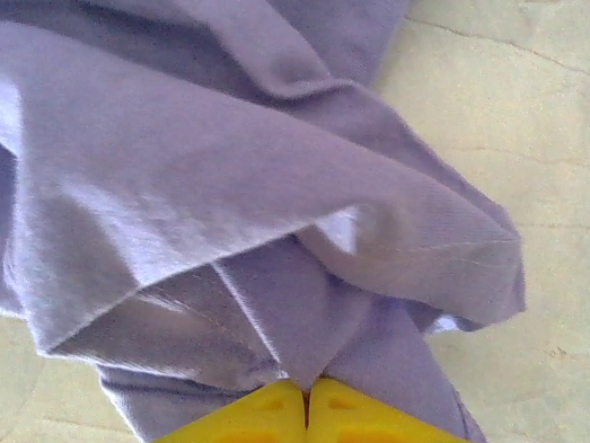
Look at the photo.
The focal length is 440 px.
Q1. how far is it the spot at pixel (x=185, y=294) to the spot at pixel (x=580, y=428)
Report lengths in inches. Roughly is fine. Format: JSON
A1. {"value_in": 5}

Q2. What distance separates the spot at pixel (x=360, y=38) from the camera, in inches? Roughly is fine. Format: JSON
A2. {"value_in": 5}

Q3. distance the spot at pixel (x=257, y=16) and the spot at pixel (x=78, y=229)
Report lengths in inches. Roughly is fine. Format: JSON
A3. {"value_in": 3}

Q4. How far is the spot at pixel (x=459, y=184) to the spot at pixel (x=360, y=38), in inches? Roughly is fine. Format: JSON
A4. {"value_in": 2}

Q5. Looking at this photo, what's the depth of the spot at pixel (x=257, y=16), in inches? Roughly is fine. Format: JSON
A5. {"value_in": 5}

